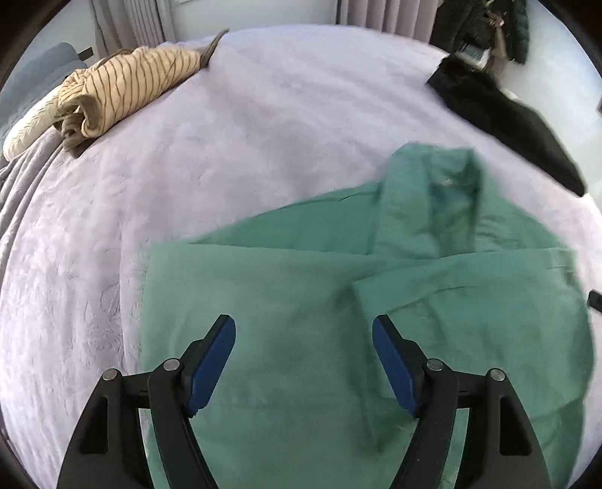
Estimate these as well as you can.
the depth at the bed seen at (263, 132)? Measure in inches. 8.5
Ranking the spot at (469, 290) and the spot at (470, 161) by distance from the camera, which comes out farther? spot at (470, 161)
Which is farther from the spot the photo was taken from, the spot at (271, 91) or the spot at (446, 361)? spot at (271, 91)
